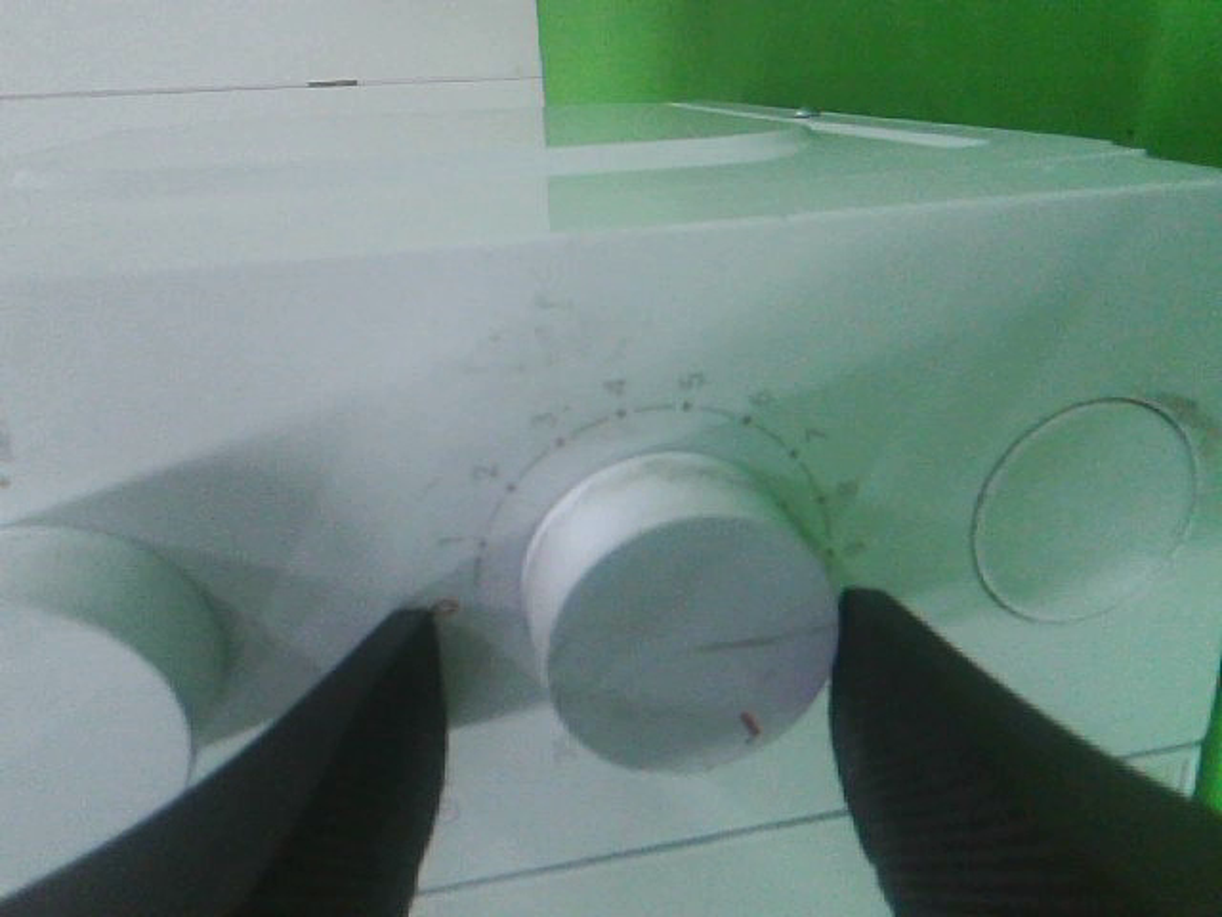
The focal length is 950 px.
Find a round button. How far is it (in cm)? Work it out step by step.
Position in the image: (1083, 505)
Endpoints: (1009, 611), (1159, 406)
Size in the image = √((1159 − 1009)² + (611 − 406)²) = 254 px
True size ≈ 3.4 cm
Depth = focal length × true size / size in the image = 950 × 3.4 / 254 = 12.7 cm
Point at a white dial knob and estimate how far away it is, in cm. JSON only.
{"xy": [678, 612], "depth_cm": 11.0}
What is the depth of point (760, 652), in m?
0.113
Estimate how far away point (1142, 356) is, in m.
0.125
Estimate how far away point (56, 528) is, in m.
0.107
